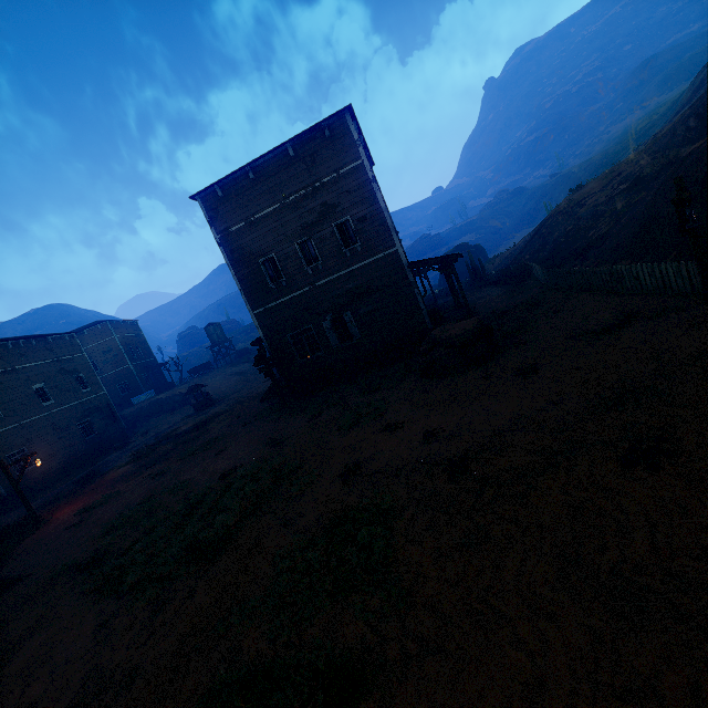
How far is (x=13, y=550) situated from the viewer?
13.9m

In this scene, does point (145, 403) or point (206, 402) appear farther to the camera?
point (145, 403)

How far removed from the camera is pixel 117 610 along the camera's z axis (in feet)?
22.6

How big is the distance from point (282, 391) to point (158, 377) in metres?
38.5

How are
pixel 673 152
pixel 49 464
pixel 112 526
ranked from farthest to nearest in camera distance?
pixel 49 464, pixel 673 152, pixel 112 526

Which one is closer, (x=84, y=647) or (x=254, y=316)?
(x=84, y=647)

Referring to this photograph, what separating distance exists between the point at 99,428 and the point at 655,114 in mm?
90471

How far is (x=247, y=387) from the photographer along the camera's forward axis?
3384 centimetres

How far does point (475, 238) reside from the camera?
260 ft

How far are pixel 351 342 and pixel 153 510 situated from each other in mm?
10230

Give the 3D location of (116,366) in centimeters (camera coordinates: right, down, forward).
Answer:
(-3031, 163, 4522)

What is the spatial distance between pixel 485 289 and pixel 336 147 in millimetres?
17909

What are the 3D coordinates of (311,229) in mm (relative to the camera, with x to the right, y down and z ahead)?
(-1974, -5768, 16406)

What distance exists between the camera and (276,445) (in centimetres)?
1268

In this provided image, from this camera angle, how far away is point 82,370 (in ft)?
106

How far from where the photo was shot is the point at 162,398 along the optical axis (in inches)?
1617

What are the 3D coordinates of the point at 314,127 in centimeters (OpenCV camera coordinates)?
(-170, -980, 1533)

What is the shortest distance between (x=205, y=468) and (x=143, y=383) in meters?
39.3

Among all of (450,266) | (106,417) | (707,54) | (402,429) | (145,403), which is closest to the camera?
(402,429)

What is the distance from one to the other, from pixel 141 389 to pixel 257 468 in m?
42.6

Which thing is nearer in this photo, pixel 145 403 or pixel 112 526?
pixel 112 526

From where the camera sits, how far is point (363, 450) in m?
9.06

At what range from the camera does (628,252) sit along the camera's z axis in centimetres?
1512
